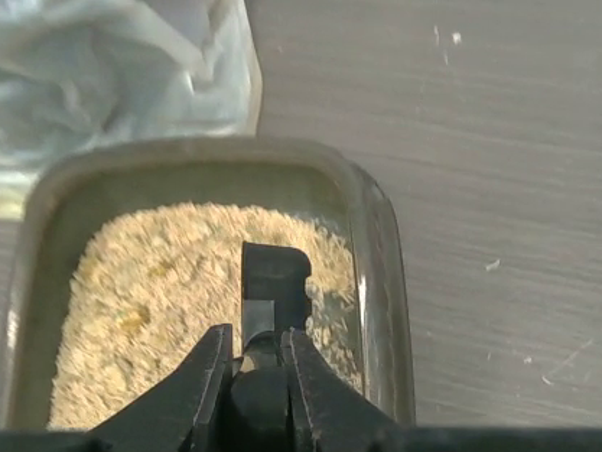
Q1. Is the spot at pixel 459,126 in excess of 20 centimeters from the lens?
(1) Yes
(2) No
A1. 1

